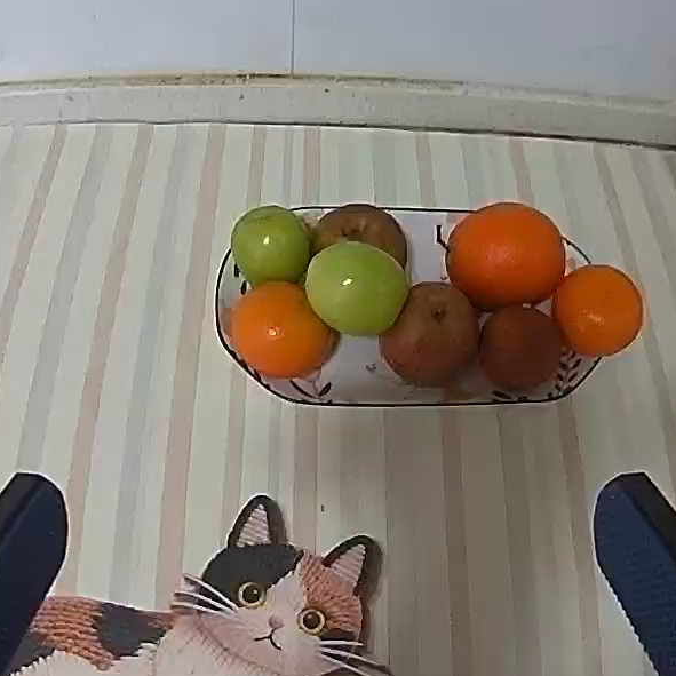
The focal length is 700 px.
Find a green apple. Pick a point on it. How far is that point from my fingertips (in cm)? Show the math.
Where the fingertips would meet: pixel (325, 462), depth ≈ 13.1 cm
Green apple: pixel (356, 289), depth ≈ 40.9 cm
Ahead = object depth - fingertip depth = 40.9 - 13.1 = 27.8 cm
Right of the fingertips ≈ 1.8 cm
Down from the fingertips ≈ -2.9 cm
Straight-line distance = √(ahead² + right² + down²) = √(27.8² + 1.8² + (-2.9)²) = 28.0 cm
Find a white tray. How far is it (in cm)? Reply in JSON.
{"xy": [356, 378], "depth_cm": 45.9}
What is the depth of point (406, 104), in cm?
58.2
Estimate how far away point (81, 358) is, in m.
0.467
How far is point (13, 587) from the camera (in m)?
0.089
